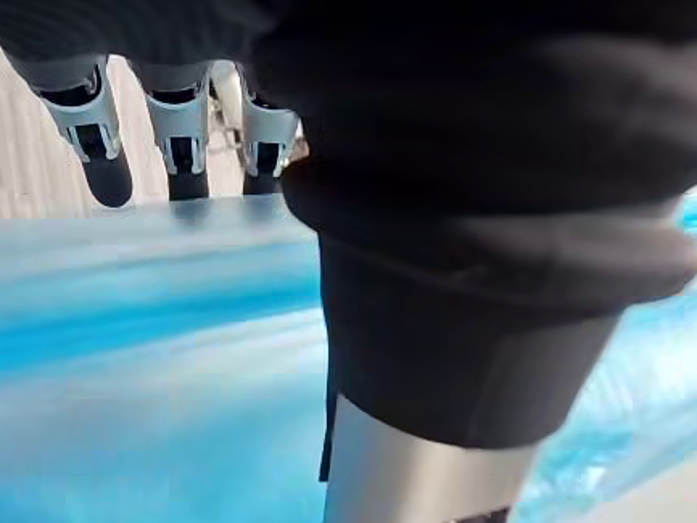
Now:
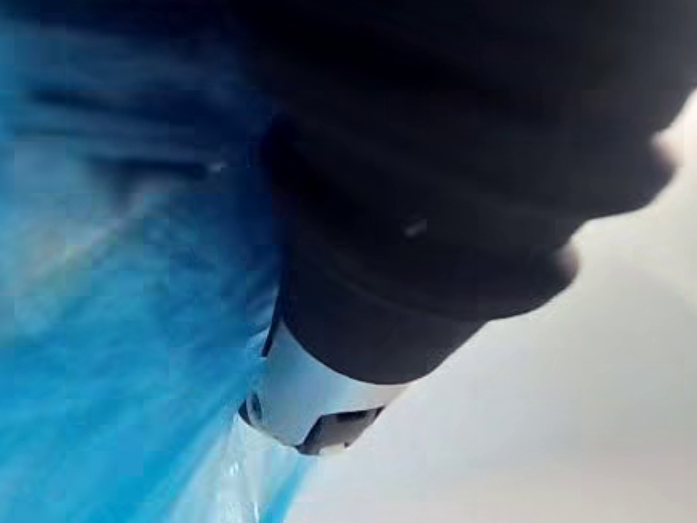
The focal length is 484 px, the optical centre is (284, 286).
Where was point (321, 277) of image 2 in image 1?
on the gripper
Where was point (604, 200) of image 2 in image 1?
on the gripper
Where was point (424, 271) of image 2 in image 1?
moved
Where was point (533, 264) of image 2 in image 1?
on the gripper
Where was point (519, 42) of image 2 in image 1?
on the gripper
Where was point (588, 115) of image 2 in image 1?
on the gripper
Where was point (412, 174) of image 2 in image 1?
on the gripper
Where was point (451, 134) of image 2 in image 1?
on the gripper
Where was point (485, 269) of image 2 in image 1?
on the gripper
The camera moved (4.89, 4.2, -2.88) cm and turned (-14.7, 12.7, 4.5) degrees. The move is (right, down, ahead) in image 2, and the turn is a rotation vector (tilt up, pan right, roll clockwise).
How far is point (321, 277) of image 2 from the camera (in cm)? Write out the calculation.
In image 1: it moves with the camera, so can't triangulate
Depth by eye ~ 10.5 cm
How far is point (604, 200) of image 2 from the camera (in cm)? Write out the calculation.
In image 1: it moves with the camera, so can't triangulate
Depth by eye ~ 8.7 cm
